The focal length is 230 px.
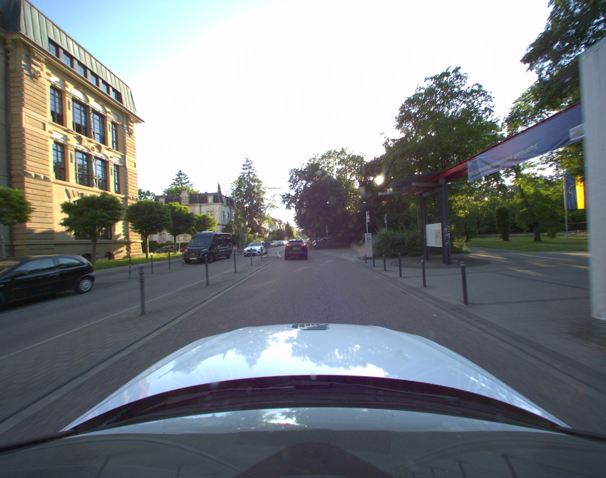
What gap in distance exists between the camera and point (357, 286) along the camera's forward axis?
724 cm

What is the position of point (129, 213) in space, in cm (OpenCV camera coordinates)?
(-1603, -218, 2045)

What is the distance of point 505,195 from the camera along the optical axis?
46.8 feet

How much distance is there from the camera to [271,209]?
73.2m

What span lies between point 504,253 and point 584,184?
45.2 feet

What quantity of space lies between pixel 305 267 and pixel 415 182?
6.96 m

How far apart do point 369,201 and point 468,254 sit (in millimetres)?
15262

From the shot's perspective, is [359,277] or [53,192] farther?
[53,192]

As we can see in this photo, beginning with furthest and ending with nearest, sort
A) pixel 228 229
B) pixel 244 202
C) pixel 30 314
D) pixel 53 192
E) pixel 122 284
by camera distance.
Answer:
1. pixel 244 202
2. pixel 228 229
3. pixel 53 192
4. pixel 122 284
5. pixel 30 314

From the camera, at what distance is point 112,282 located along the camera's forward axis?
10105 millimetres

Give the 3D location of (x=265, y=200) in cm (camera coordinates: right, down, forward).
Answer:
(-1275, -1126, 6983)

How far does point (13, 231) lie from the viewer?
16.1 metres

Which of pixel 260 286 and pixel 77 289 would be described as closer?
pixel 260 286

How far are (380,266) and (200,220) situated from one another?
26.2 m

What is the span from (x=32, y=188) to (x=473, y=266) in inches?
1118

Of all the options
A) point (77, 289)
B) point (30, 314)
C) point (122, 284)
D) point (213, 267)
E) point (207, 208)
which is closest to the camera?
point (30, 314)

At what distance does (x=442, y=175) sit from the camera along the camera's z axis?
1038 centimetres

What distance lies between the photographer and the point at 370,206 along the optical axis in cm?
2729

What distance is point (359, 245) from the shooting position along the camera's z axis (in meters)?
31.9

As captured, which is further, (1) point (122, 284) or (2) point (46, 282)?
(1) point (122, 284)

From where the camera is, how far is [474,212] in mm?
35456

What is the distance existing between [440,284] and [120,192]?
31.0 m

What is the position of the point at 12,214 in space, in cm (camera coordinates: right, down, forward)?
(-1481, -113, 1138)
